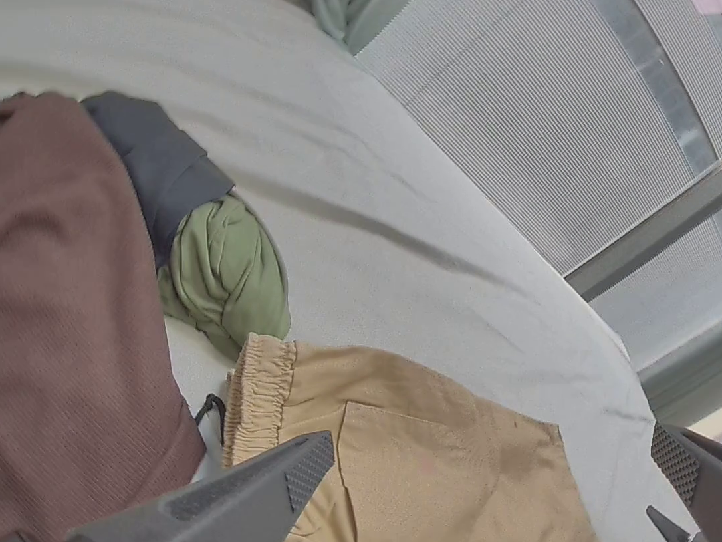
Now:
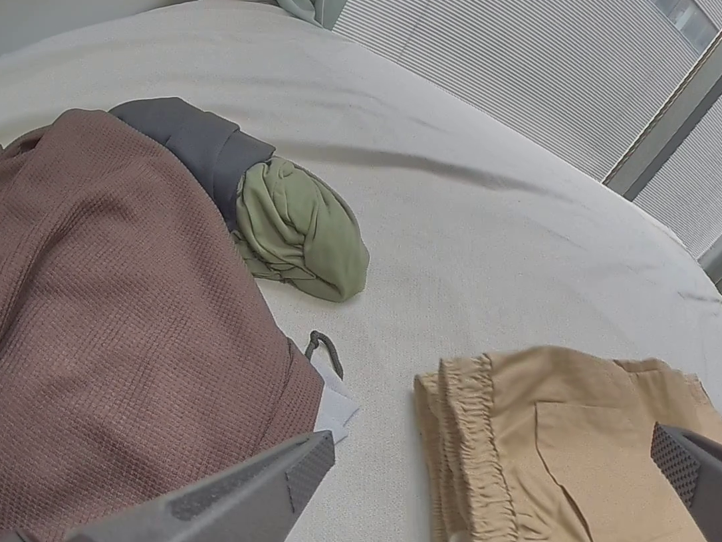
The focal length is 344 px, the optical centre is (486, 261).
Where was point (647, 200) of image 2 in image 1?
[603, 303]
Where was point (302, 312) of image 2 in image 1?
[207, 370]
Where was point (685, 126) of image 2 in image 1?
[657, 245]
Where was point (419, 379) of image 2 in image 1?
hidden
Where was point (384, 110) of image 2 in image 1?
[369, 159]
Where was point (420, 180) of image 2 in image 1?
[375, 247]
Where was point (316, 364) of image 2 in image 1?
[203, 430]
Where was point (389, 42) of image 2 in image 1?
[404, 86]
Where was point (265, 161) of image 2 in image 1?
[217, 201]
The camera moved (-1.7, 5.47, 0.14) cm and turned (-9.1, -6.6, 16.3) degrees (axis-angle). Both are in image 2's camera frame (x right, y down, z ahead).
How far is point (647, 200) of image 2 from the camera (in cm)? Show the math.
Match in image 1: (603, 303)
Lens distortion: too large to triangulate
Estimated depth ≈ 148.5 cm
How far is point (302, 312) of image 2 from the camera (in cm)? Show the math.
Match in image 1: (207, 370)
Lens distortion: too large to triangulate
Estimated depth ≈ 22.8 cm
